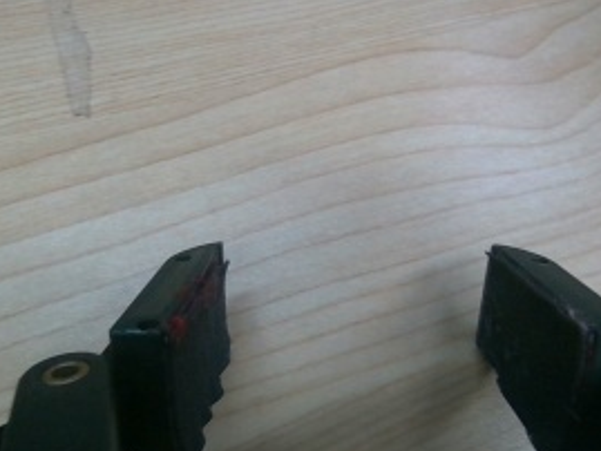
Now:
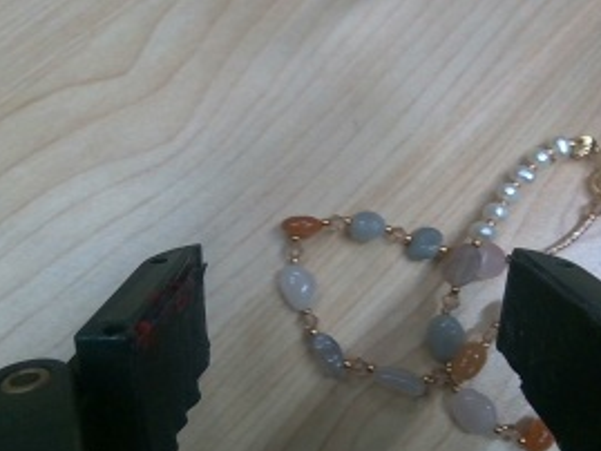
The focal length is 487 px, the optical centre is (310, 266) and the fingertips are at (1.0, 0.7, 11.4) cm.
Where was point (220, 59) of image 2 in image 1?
out of view
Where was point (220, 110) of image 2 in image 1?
out of view
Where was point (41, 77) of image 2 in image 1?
[435, 33]
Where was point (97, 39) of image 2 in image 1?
[496, 21]
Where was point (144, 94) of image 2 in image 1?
[530, 81]
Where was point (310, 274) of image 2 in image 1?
out of view
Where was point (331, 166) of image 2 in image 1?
out of view
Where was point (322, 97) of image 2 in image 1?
out of view
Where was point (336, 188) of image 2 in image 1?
out of view
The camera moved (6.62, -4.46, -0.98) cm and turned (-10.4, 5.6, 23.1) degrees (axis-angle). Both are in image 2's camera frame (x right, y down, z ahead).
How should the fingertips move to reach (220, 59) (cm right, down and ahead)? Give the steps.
In image 1: out of view, so can't triangulate
Depth ≈ 13.8 cm
Right of the camera = (x - centre x) * depth / focal length = (220 - 310) * 13.8 / 487 = -2.6 cm
Down from the camera = (y - centre y) * depth / focal length = (59 - 266) * 13.8 / 487 = -5.9 cm
From the fingertips = (right, down, depth) - fingertips = (-2.6, -5.9, 13.8) - (1.0, 0.7, 11.4) = (-3.6, -6.6, 2.4) cm
Between the fingers? no
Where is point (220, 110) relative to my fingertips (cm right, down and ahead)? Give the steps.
In image 1: out of view, so can't triangulate
Depth ≈ 13.5 cm
Right of the camera = (x - centre x) * depth / focal length = (220 - 310) * 13.5 / 487 = -2.5 cm
Down from the camera = (y - centre y) * depth / focal length = (110 - 266) * 13.5 / 487 = -4.3 cm
From the fingertips = (right, down, depth) - fingertips = (-2.5, -4.3, 13.5) - (1.0, 0.7, 11.4) = (-3.5, -5.0, 2.1) cm
Between the fingers? no
